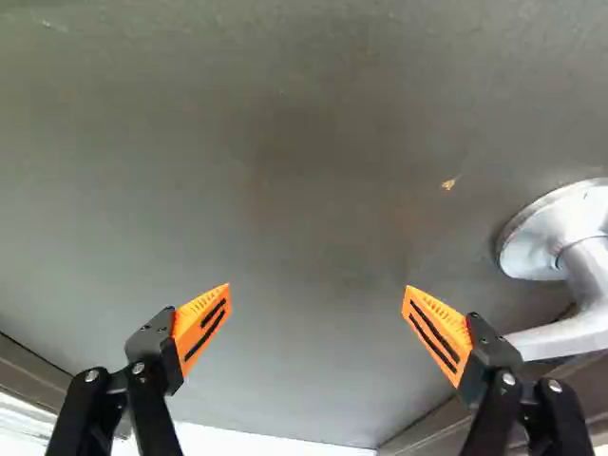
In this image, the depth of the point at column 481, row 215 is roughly 147 mm.
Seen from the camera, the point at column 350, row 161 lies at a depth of 134 mm.
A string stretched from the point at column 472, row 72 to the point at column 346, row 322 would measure 225 mm.
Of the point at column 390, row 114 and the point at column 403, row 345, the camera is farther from the point at column 403, row 345.
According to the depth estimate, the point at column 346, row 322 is 245 mm from the camera.
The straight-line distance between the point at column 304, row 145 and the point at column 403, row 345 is 250 mm.
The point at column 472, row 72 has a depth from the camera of 102 mm.
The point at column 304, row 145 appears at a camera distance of 132 mm.
